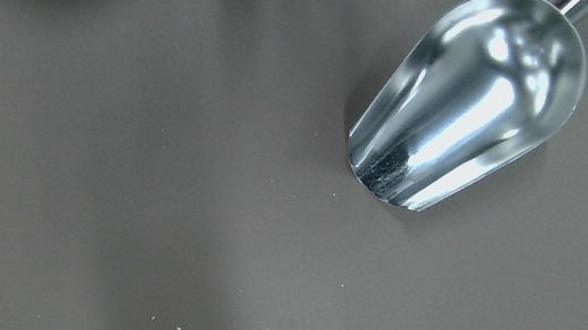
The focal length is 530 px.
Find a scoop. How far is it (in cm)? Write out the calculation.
Position in the image: (470, 98)
Edges: (454, 8), (535, 148)
Apparent size = sqrt((535 - 454)^2 + (148 - 8)^2) = 162 px
Actual size ≈ 10.1 cm
Depth = focal length * actual size / apparent size = 530 * 10.1 / 162 = 33.0 cm
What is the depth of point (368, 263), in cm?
35.9
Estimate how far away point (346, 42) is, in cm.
35.2
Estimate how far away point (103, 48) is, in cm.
36.0
